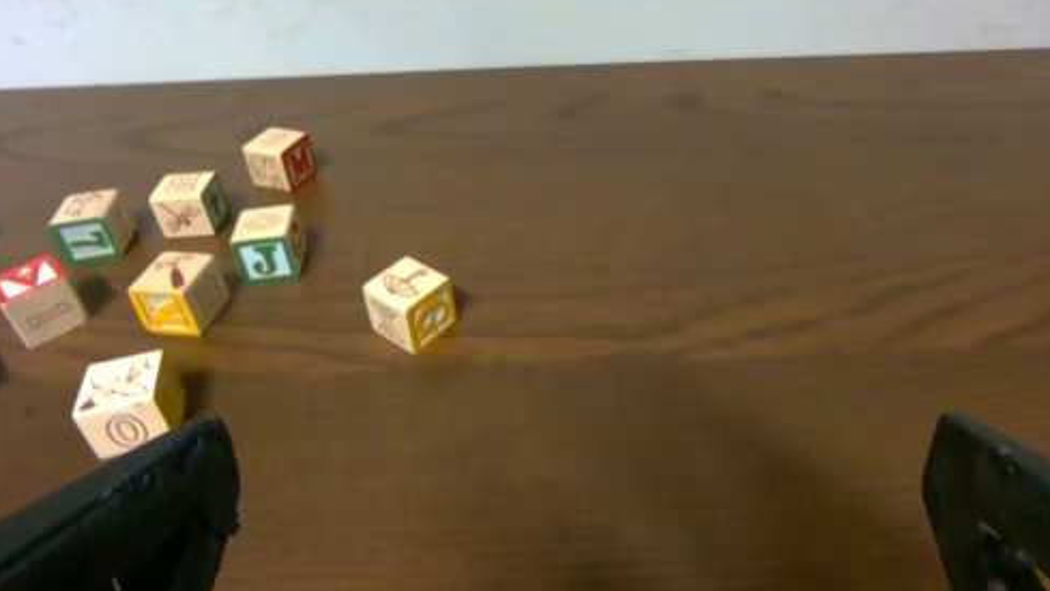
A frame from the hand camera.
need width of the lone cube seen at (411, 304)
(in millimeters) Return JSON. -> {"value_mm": 44}
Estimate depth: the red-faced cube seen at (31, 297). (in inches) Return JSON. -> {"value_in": 13.3}
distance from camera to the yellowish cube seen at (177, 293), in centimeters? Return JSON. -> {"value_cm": 33.6}
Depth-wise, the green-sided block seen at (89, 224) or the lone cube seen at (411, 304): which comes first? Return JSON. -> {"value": "lone cube"}
